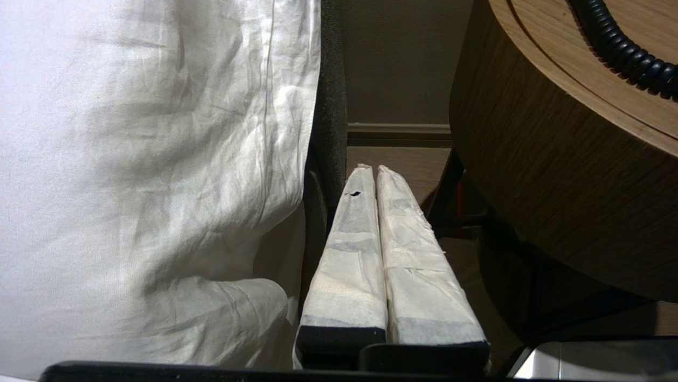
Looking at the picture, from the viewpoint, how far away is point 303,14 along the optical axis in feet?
0.844

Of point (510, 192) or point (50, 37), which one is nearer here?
point (50, 37)

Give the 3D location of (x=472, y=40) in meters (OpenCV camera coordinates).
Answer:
(0.121, -0.135, 0.316)

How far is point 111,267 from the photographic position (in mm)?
148

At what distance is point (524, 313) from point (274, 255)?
61.8 cm

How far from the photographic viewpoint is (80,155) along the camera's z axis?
150 mm

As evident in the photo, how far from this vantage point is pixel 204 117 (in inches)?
8.15

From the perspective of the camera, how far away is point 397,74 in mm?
745

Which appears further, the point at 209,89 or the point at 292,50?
the point at 292,50

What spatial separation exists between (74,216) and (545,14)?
12.79 inches

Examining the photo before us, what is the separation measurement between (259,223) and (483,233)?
0.680 m

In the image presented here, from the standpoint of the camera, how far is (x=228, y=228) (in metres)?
0.198

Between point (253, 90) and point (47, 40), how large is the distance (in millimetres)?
113

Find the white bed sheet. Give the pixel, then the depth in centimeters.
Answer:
(157, 158), 17.4 centimeters

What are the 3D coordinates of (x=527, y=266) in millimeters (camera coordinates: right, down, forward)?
(410, 164, 754)

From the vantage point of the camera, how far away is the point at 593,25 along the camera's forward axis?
24.2 cm

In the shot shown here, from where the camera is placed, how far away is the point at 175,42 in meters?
0.191

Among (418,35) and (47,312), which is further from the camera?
(418,35)
